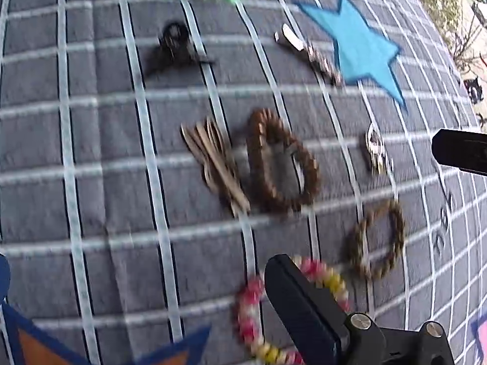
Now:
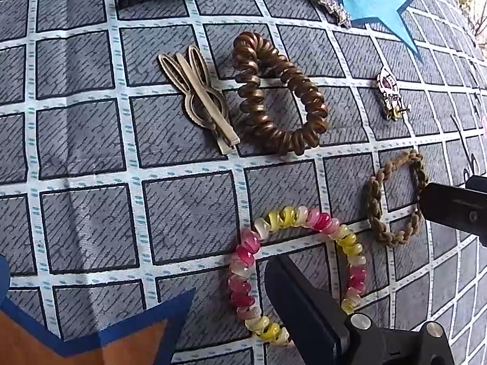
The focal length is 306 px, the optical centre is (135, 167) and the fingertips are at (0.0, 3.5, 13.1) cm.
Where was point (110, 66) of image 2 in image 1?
[140, 136]
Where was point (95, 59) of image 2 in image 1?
[126, 128]
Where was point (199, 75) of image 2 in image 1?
[216, 146]
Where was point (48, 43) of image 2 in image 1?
[82, 110]
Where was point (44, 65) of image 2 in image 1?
[79, 131]
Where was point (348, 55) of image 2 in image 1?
[341, 116]
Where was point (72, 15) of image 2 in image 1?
[101, 82]
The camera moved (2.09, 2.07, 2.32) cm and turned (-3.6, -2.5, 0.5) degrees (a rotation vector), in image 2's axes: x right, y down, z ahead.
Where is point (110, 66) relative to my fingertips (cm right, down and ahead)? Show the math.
Match in image 1: (140, 136)
Lens distortion: too large to triangulate
Depth by eye ~ 13.7 cm
Right of the camera ~ -1.2 cm
Down from the camera ~ -4.7 cm
From the fingertips = (right, down, depth) - fingertips = (-1.2, -4.7, 13.7) - (0.0, 3.5, 13.1) = (-1.2, -8.2, 0.6) cm
Would closing now pinch that exact spot? no
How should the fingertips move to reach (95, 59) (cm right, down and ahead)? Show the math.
Match in image 1: (126, 128)
Lens distortion: too large to triangulate
Depth by eye ~ 13.8 cm
Right of the camera ~ -1.9 cm
Down from the camera ~ -5.2 cm
From the fingertips = (right, down, depth) - fingertips = (-1.9, -5.2, 13.8) - (0.0, 3.5, 13.1) = (-1.9, -8.7, 0.7) cm
Would closing now pinch that exact spot? no
